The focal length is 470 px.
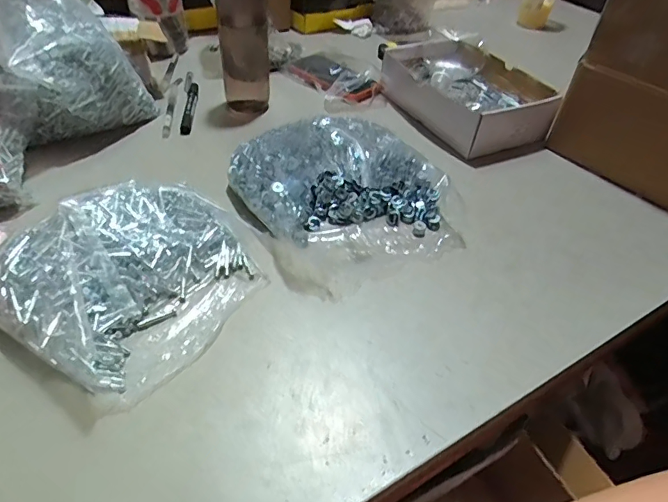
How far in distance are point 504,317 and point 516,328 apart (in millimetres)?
15

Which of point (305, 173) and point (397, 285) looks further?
point (305, 173)

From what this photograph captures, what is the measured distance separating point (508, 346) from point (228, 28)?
20.85 inches

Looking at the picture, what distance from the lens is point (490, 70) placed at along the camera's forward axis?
0.75 metres

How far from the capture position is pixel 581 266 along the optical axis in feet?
1.68

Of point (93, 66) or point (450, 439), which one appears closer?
point (450, 439)

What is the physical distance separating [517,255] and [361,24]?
2.179ft

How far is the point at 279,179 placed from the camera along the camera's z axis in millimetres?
522

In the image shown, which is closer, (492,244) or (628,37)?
(492,244)

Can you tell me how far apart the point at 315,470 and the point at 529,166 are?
48.9 centimetres

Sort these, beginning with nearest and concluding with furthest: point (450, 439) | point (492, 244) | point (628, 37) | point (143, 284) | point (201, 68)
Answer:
point (450, 439), point (143, 284), point (492, 244), point (628, 37), point (201, 68)

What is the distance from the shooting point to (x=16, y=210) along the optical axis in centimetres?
51.0

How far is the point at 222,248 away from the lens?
46.6 centimetres

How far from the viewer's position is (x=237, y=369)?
1.267 ft

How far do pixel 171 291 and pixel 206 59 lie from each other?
0.56m

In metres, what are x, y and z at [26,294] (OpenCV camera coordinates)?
(-0.244, 0.035, 0.370)

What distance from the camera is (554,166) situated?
635 millimetres

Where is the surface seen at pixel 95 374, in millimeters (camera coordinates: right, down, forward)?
(-184, 95, 359)

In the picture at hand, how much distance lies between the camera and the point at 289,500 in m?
0.32

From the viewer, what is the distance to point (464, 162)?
63.9 centimetres

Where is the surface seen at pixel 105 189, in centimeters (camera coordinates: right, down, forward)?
(-21.4, -5.7, 43.6)

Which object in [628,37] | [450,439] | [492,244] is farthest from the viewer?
[628,37]

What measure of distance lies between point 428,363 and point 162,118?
502 mm
